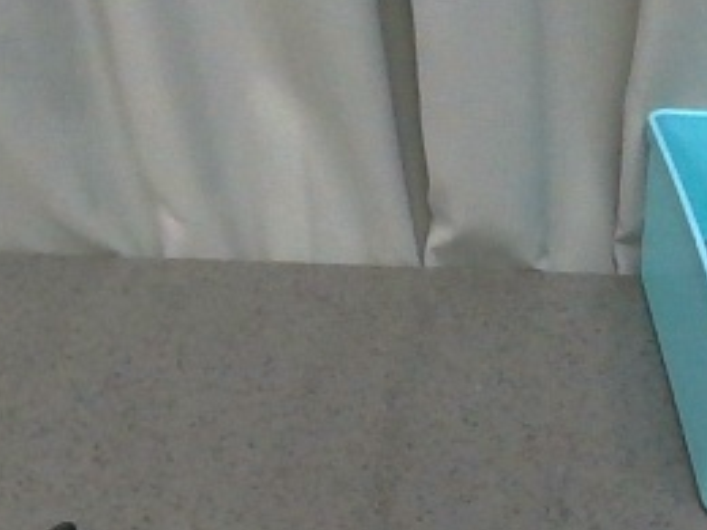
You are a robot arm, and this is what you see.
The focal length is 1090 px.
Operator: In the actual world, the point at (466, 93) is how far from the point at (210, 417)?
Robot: 0.222 meters
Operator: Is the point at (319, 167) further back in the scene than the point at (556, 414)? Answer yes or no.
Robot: Yes
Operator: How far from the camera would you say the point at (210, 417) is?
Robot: 0.548 meters
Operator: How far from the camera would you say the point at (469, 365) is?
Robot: 0.584 meters
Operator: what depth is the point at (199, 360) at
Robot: 0.593 meters
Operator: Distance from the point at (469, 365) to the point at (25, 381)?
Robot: 0.233 meters
